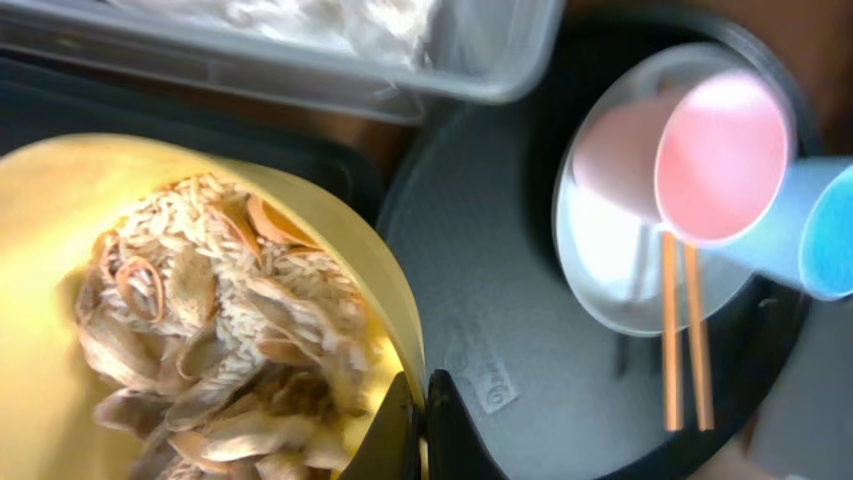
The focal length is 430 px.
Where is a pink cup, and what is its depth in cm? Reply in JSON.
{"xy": [683, 154], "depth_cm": 20.2}
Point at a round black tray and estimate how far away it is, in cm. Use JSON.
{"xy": [557, 379], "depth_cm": 31.4}
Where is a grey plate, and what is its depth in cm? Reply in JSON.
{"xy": [608, 246], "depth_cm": 29.6}
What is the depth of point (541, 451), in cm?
32.6
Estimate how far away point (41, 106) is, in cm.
19.5
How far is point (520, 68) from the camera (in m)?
0.148
